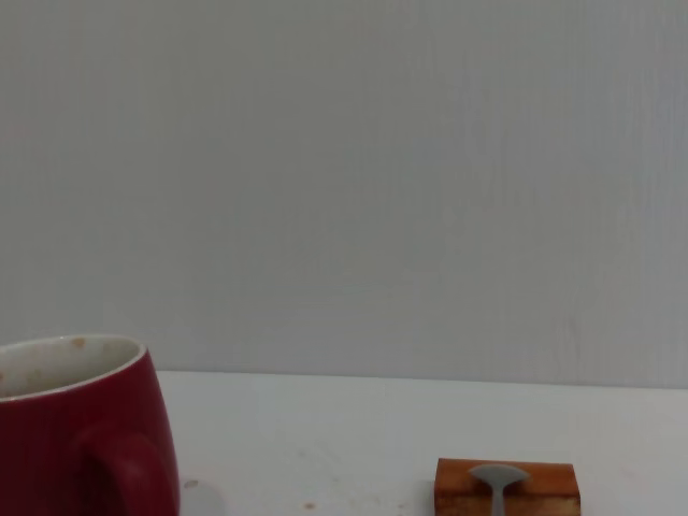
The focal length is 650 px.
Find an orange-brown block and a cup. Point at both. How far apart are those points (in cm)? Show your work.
Orange-brown block: at (548, 493), depth ~ 27.9 cm
Cup: at (87, 448), depth ~ 22.0 cm
Gap across the image ~ 17.6 cm
Depth gap = 27.9 - 22.0 = 5.9 cm
Distance = sqrt(gap across the image**2 + depth gap**2) = sqrt(17.6**2 + 5.9**2) = 18.6 cm
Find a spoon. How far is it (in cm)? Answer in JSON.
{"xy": [498, 475], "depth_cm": 28.7}
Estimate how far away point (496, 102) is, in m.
0.403
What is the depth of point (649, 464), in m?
0.332
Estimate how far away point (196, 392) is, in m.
0.456
